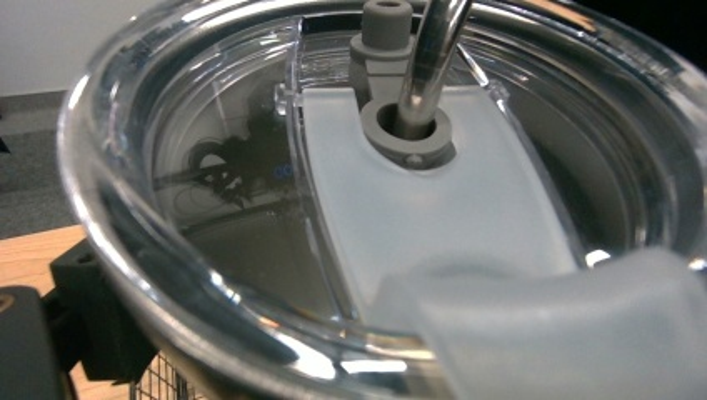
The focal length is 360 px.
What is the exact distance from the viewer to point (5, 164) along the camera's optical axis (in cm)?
120.6

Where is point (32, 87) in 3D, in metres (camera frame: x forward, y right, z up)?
(1.387, -1.239, 0.436)

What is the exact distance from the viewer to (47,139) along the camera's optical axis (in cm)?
130.2

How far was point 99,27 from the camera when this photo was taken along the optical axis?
1.32 m

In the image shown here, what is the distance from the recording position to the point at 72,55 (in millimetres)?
1354

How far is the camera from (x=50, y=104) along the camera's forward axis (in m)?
1.43

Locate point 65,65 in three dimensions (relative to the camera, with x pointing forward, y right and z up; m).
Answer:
(1.370, -1.099, 0.514)

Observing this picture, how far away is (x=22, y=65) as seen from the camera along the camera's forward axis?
1321mm

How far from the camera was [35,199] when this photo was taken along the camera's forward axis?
111.8cm

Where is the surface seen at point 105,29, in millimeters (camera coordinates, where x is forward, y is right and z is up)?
(1331, -919, 636)

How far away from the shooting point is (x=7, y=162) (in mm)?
1214

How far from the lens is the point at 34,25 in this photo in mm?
1247
